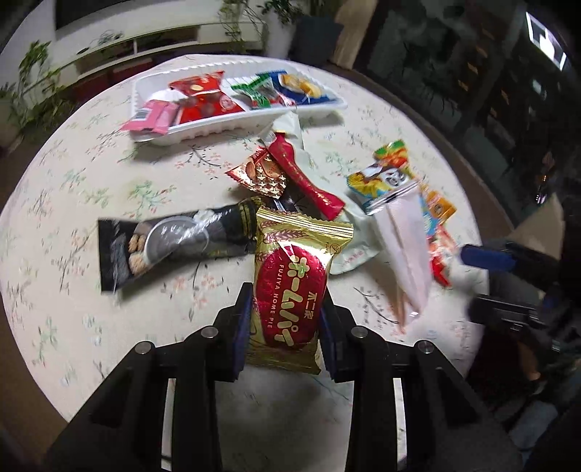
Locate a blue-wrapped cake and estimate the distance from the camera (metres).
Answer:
(301, 89), 0.289 metres

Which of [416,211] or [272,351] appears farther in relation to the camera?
[416,211]

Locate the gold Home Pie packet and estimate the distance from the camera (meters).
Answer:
(291, 291), 0.103 meters

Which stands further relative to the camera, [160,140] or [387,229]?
[160,140]

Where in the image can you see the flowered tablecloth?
[91,174]

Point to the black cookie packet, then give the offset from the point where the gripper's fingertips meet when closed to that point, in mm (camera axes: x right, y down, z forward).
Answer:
(163,243), offset (-73, -30, -4)

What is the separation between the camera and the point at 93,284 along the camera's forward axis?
0.424ft

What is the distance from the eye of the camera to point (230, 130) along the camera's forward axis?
0.811 ft

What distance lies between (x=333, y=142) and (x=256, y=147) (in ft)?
0.343

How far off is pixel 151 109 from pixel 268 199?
0.165 m

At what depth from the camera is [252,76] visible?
1.156 feet

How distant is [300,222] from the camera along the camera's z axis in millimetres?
111

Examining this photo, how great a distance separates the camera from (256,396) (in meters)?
0.119

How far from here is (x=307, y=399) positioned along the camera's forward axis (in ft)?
0.401

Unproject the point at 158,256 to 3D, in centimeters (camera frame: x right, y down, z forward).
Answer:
(-7.6, 1.3, 12.4)

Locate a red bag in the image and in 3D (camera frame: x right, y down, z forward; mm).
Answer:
(203, 100), at (-91, -155, 215)

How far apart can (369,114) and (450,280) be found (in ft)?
1.042

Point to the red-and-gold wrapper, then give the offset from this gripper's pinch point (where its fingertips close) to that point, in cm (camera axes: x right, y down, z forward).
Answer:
(260, 176), offset (-1.9, -8.4, 5.3)

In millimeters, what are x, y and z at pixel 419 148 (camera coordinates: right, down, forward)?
(237, -151, 319)

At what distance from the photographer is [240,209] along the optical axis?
153 mm

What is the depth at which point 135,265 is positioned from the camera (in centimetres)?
12.0

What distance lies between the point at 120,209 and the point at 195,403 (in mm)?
188

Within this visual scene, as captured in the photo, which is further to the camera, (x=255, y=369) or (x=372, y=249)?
(x=372, y=249)
